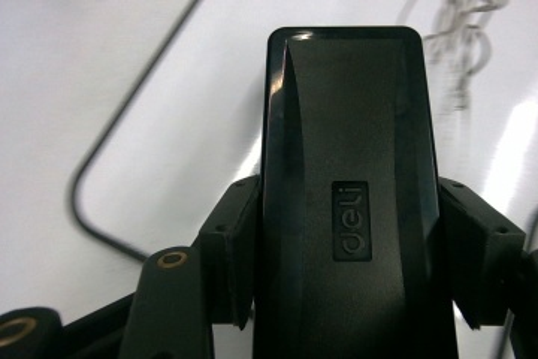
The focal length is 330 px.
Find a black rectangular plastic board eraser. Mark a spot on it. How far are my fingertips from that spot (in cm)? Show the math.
Where the fingertips would meet: pixel (344, 201), depth ≈ 11.4 cm
Black rectangular plastic board eraser: pixel (353, 298), depth ≈ 7.2 cm
Ahead = object depth − fingertip depth = 7.2 − 11.4 = -4.2 cm
Right of the fingertips ≈ -0.2 cm
Down from the fingertips ≈ 1.9 cm
Total distance = √(ahead² + right² + down²) = √((-4.2)² + (-0.2)² + 1.9²) = 4.6 cm
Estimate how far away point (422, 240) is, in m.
0.076
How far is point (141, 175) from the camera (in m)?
0.125
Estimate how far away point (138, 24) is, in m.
0.149
